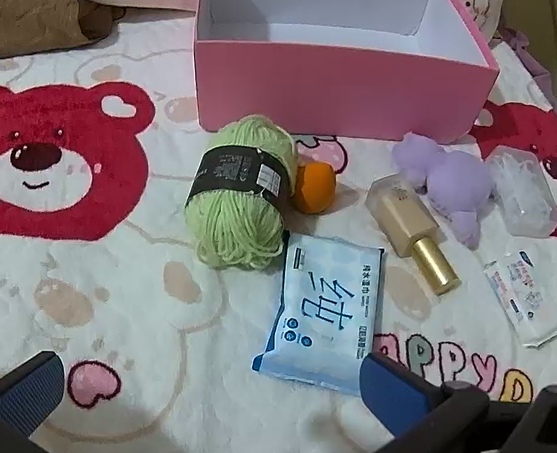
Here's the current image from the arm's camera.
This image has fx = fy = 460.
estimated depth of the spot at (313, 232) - 15.5 inches
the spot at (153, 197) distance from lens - 15.6 inches
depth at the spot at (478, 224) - 16.6 inches
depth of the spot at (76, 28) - 18.6 inches
